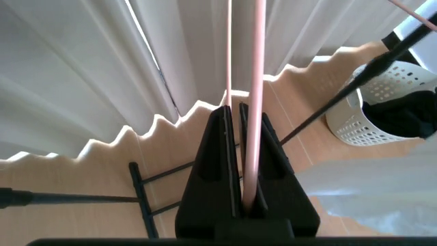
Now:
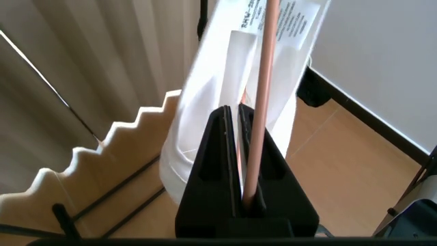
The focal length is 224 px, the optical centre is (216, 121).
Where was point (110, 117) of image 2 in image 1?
[196, 96]
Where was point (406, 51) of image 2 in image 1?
out of view
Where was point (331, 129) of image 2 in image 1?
out of view
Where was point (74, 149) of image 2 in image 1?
[155, 115]
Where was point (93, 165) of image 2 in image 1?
[169, 137]
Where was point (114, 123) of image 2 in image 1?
[198, 101]
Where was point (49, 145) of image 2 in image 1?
[138, 112]
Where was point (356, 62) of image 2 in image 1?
out of view
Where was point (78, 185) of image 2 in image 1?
[153, 151]
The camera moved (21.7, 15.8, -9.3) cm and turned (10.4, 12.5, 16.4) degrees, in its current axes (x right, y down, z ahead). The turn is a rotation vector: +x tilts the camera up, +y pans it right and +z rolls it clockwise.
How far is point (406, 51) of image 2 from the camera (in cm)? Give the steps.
In image 1: out of view, so can't triangulate
Depth by eye: about 112.3 cm
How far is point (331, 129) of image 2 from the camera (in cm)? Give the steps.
In image 1: out of view, so can't triangulate
Depth by eye: about 146.9 cm
